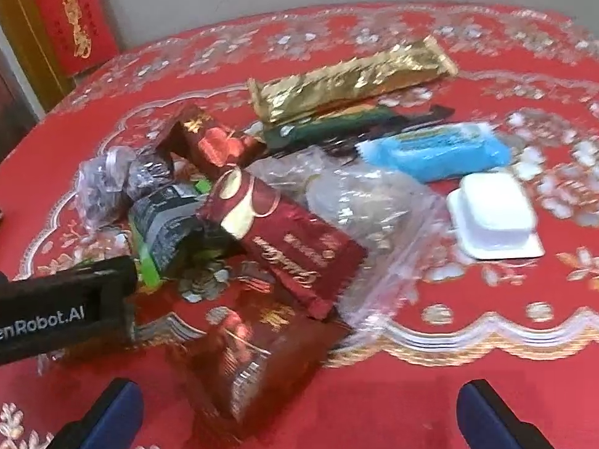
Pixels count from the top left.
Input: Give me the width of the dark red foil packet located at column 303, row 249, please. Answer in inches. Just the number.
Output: 1.1
